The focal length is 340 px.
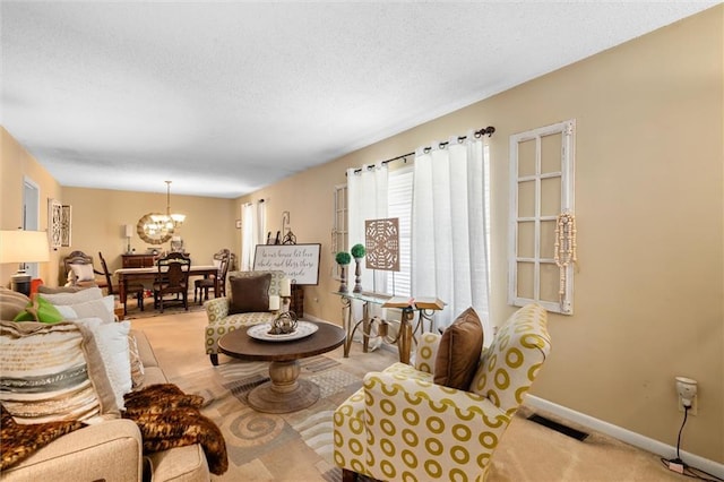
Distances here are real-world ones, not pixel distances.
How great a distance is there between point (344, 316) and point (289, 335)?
166 centimetres

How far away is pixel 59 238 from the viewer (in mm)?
6219

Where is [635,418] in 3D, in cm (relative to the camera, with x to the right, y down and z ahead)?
(163, 106, 203)

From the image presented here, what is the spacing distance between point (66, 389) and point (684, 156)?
3045 mm

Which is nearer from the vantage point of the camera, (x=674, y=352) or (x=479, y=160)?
(x=674, y=352)

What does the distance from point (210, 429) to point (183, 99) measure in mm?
2633

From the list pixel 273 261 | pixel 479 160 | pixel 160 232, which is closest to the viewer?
pixel 479 160

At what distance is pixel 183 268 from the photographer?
685 centimetres

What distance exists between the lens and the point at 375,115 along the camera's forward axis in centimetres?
328

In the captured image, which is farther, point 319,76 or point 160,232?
point 160,232

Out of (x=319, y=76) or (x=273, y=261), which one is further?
(x=273, y=261)

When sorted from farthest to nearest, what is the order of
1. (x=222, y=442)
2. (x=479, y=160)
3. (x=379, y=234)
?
(x=379, y=234) > (x=479, y=160) > (x=222, y=442)

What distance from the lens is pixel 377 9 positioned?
1780 mm

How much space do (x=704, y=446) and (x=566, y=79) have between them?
2.30m

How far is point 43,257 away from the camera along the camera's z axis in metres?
2.92

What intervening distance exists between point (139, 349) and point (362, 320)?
212cm

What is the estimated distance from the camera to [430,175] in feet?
10.5

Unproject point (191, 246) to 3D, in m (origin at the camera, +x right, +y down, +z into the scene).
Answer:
(-4.15, 0.12, 8.26)

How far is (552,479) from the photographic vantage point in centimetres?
173

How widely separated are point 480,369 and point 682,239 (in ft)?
4.62

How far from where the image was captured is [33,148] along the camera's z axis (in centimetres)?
425

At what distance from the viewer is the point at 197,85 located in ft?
8.57

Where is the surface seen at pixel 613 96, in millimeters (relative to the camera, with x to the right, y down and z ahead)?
(1570, -900, 2115)
